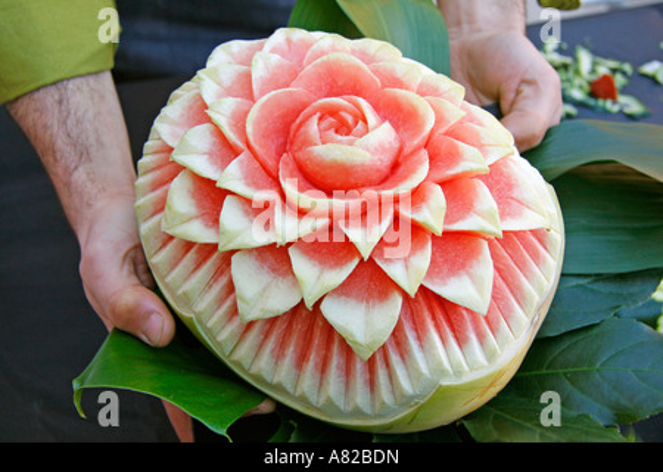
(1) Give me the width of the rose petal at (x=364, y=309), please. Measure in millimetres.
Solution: That'd be about 46 millimetres.
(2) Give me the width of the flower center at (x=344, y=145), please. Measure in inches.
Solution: Around 2.6 inches across.
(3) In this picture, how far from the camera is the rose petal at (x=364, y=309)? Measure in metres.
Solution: About 0.526 metres from the camera.
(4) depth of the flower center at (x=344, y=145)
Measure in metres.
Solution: I'd estimate 0.526 metres.
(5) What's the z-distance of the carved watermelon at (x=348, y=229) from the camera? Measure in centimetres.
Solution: That's 51.3 centimetres.
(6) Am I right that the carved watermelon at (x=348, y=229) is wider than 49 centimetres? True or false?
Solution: false
